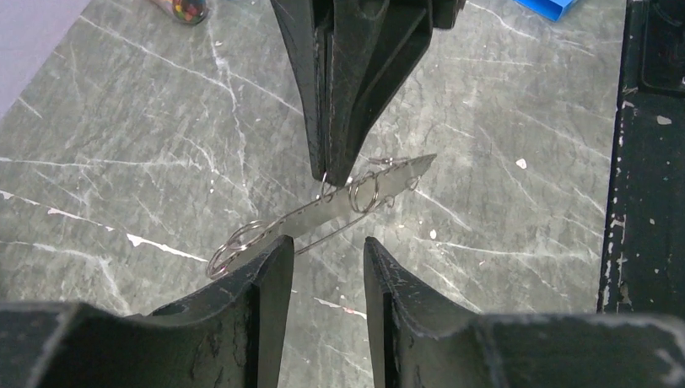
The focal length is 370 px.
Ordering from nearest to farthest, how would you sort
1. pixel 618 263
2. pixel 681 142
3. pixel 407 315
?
pixel 407 315 → pixel 618 263 → pixel 681 142

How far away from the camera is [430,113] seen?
1.221ft

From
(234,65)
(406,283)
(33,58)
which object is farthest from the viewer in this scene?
(33,58)

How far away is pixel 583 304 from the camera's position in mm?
281

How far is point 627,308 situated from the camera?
0.898 ft

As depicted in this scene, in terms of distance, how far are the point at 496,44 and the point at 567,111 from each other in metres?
0.11

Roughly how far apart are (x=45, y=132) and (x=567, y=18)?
0.63 m

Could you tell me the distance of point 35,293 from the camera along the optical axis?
1.201 feet

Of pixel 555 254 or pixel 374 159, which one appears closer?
pixel 555 254

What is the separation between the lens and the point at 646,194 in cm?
30.4

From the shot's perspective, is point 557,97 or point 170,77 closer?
point 557,97

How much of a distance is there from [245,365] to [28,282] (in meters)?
0.43

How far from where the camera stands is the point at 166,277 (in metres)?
0.35

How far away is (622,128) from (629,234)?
0.336 feet

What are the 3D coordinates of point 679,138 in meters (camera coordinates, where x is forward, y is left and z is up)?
(0.317, -0.296, 0.049)

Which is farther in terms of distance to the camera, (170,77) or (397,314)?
(170,77)

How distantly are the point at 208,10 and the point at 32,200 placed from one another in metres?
0.32

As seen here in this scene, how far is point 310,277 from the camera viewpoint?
0.33 m

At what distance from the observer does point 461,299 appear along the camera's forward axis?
0.30m

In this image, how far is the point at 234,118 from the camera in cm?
41.3

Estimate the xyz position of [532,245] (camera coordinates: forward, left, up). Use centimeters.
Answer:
(30.4, -16.0, -4.4)

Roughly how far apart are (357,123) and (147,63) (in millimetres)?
440

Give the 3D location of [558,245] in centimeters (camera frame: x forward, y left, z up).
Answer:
(30.1, -18.1, -4.3)
